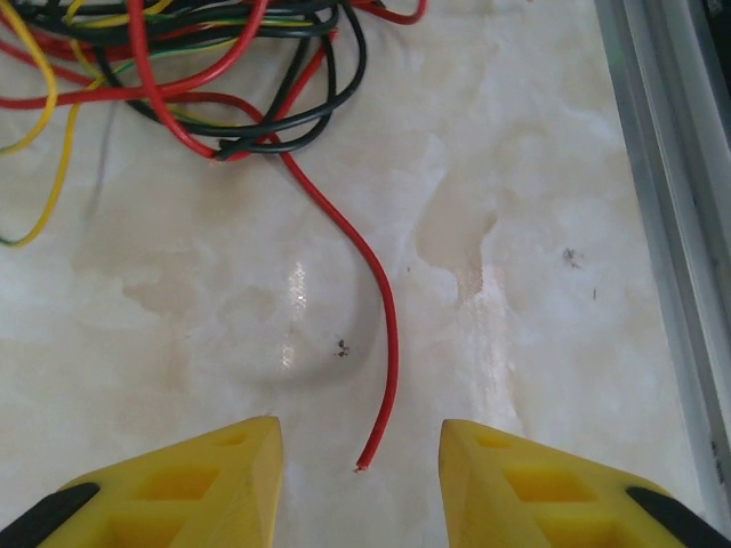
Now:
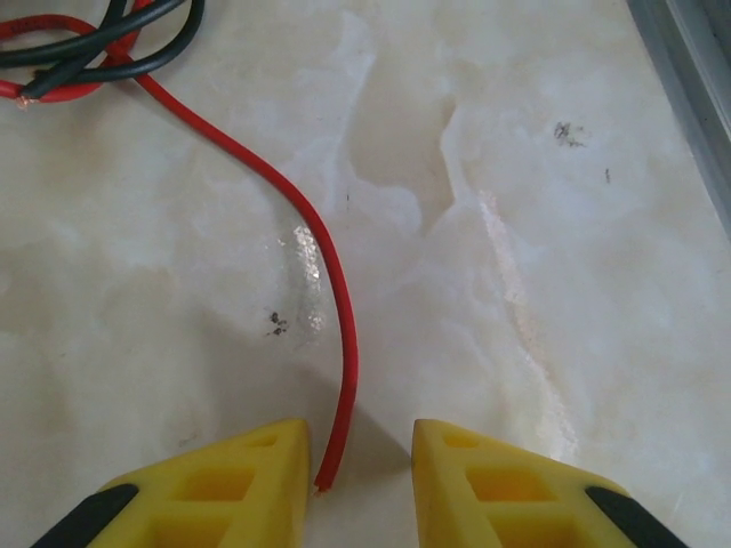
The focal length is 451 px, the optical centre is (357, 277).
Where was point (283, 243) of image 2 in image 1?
[357, 292]
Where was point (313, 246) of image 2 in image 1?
[379, 298]
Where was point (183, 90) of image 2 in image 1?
[306, 166]
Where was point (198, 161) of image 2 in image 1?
[308, 219]
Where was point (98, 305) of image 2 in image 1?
[219, 306]
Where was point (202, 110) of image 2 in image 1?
[318, 183]
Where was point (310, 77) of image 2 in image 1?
[398, 176]
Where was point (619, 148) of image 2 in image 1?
[606, 276]
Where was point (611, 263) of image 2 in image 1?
[585, 357]
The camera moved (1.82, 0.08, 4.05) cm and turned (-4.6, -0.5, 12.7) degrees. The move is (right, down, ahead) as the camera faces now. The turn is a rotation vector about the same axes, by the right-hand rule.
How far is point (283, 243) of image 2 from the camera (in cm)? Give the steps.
Same point in image 1: (357, 292)
Lens distortion: small
Corrected for the turn = (357, 292) rotated by (4.6, 0.5, -12.7) degrees = (360, 255)
Disparity in x = 360 − 283 = 77 px
Pixels from centre = 360 − 357 = 3 px
Depth = (focal length × move right − pixels from centre × move ahead) ÷ disparity = (451 × 1.82 − 3 × 4.05) ÷ 77 = (820.82 − 12.15) ÷ 77 = 808.67 ÷ 77 = 10.5 cm
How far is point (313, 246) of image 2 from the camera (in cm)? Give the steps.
Same point in image 1: (379, 298)
Lens distortion: small
Corrected for the turn = (379, 298) rotated by (4.6, 0.5, -12.7) degrees = (383, 256)
Disparity in x = 383 − 313 = 70 px
Pixels from centre = 383 − 357 = 26 px
Depth = (focal length × move right − pixels from centre × move ahead) ÷ disparity = (451 × 1.82 − 26 × 4.05) ÷ 70 = (820.82 − 105.3) ÷ 70 = 715.52 ÷ 70 = 10.2 cm
